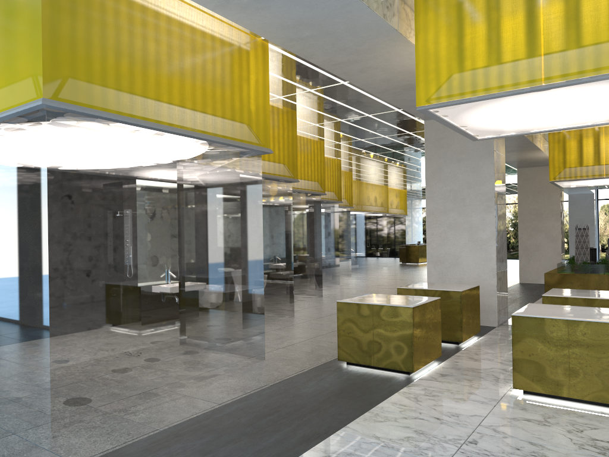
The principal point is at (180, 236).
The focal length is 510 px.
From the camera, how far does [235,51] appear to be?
343 inches

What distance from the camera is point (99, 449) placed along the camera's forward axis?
553cm

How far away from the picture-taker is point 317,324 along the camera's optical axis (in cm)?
1329

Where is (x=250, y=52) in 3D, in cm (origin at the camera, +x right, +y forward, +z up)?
(125, 907, 329)

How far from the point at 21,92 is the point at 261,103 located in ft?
15.3

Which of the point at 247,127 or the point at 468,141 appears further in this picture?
the point at 468,141

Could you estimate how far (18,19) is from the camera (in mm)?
6229

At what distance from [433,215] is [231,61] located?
8.01 m

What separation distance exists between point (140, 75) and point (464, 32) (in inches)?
178

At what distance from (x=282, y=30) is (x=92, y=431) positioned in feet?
20.2

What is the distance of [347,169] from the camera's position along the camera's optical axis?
27.6 m

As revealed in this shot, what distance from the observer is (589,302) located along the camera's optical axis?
8950mm

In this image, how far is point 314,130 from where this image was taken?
1727cm

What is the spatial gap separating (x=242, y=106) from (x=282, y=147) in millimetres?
5392

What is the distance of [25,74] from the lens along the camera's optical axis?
6.13 m

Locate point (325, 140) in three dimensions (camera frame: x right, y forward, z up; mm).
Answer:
(5433, 19124, 3596)

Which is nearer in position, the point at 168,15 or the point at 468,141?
the point at 168,15

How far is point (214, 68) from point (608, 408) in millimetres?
7236

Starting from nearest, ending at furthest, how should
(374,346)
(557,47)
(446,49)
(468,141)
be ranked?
(557,47) < (446,49) < (374,346) < (468,141)

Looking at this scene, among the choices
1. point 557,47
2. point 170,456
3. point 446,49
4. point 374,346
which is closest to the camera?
point 170,456

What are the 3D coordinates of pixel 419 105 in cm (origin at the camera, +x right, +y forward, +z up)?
(350, 744, 191)

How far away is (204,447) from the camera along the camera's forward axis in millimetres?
5558

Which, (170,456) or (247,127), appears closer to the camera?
(170,456)
